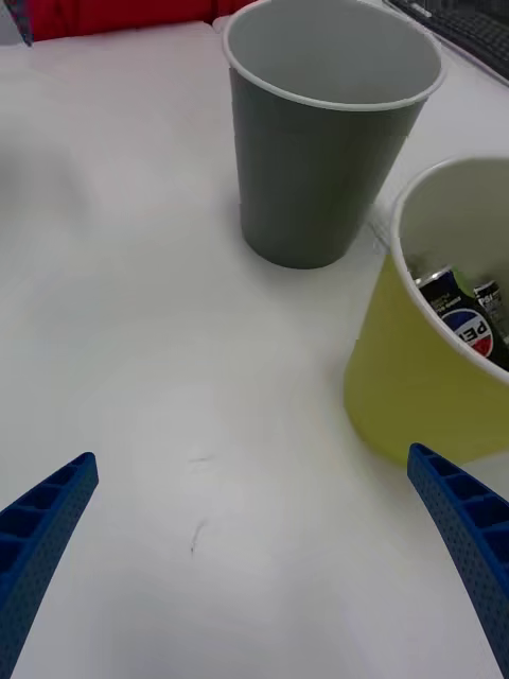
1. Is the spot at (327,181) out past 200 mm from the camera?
yes
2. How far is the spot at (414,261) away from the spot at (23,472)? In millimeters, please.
Straight line: 408 mm.
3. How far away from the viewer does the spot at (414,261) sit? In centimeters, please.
The spot at (414,261) sits about 37.5 cm away.
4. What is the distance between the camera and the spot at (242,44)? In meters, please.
The depth is 0.407 m.
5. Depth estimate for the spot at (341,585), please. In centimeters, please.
Around 35.9 cm.
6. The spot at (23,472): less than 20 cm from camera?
no
